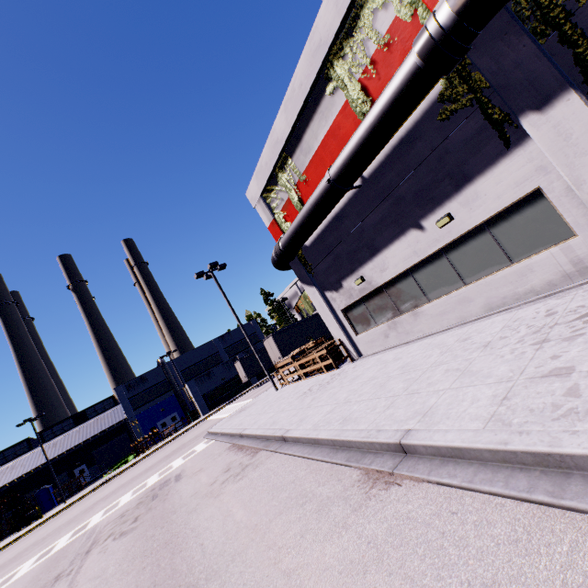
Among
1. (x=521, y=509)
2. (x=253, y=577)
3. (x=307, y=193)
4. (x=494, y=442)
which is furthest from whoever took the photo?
(x=307, y=193)

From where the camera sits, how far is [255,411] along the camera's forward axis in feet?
54.9

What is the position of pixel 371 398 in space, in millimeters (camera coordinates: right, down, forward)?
(1971, 2648, 7465)

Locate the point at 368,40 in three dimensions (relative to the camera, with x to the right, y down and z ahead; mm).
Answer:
(2276, -7695, 8938)

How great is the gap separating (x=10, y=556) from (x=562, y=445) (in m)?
31.1

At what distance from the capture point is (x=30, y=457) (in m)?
41.4

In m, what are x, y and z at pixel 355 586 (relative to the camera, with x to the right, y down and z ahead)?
(0.63, 3.02, 3.04)

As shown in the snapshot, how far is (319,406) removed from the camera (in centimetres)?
965

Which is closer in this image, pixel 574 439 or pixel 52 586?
pixel 574 439

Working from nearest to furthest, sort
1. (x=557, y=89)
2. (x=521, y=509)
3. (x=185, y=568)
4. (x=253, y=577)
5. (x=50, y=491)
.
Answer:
1. (x=521, y=509)
2. (x=253, y=577)
3. (x=185, y=568)
4. (x=557, y=89)
5. (x=50, y=491)

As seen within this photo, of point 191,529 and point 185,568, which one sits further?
point 191,529

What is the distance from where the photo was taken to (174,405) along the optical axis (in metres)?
45.8

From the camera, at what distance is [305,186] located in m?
13.3

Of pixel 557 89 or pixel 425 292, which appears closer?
pixel 557 89

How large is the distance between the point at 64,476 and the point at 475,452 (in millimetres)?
59024

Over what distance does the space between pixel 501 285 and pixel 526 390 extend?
5606 millimetres

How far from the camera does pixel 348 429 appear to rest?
6.29m

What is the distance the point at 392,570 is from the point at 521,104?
9.06m

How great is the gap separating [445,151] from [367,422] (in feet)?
25.2

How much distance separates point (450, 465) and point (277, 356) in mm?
24196

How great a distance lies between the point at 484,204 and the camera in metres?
8.18

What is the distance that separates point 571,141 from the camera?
20.7 ft

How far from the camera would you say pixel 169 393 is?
152ft
